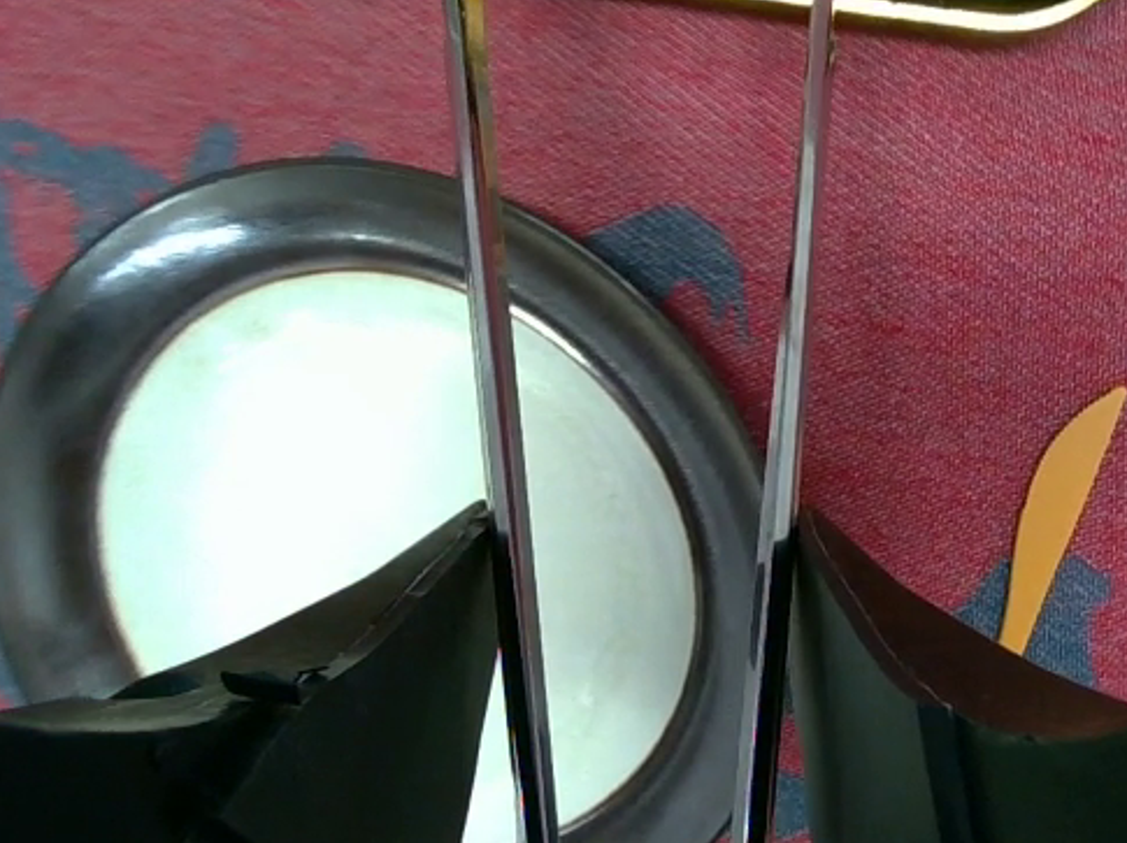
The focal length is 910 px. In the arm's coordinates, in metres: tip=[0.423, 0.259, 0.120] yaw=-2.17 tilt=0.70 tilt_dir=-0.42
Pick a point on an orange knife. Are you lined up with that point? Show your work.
Orange knife: pixel (1063, 512)
Going straight down, the gripper lands at: (700, 439)
Gap right in the picture ≈ 0.090 m
Gap up in the picture ≈ -0.021 m
Picture right, in the arm's axes = (cos(yaw), sin(yaw)) = (cos(-2.17), sin(-2.17)) = (-0.564, -0.826)
Picture up, in the arm's axes = (-sin(yaw), cos(yaw)) = (0.826, -0.564)
Move = gap right × picture right + gap up × picture up = 0.090 × (-0.564, -0.826) + (-0.021) × (0.826, -0.564) = (-0.068, -0.062) m
Goal = tip + move = (0.423, 0.259) + (-0.068, -0.062) = (0.355, 0.197) m
Length of the move = √((-0.068)² + (-0.062)²) = 0.092 m
Lined up (within 0.02 m)? 0.092 ≥ 0.02, so no
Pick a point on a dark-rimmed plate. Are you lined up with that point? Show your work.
Dark-rimmed plate: pixel (33, 388)
Going straight down, the gripper lands at: (700, 439)
Gap right in the picture ≈ -0.176 m
Gap up in the picture ≈ 0.007 m
Picture right, in the arm's axes = (cos(yaw), sin(yaw)) = (cos(-2.17), sin(-2.17)) = (-0.564, -0.826)
Picture up, in the arm's axes = (-sin(yaw), cos(yaw)) = (0.826, -0.564)
Move = gap right × picture right + gap up × picture up = -0.176 × (-0.564, -0.826) + 0.007 × (0.826, -0.564) = (0.105, 0.141) m
Goal = tip + move = (0.423, 0.259) + (0.105, 0.141) = (0.528, 0.400) m
Length of the move = √(0.105² + 0.141²) = 0.176 m
Lined up (within 0.02 m)? 0.176 ≥ 0.02, so no
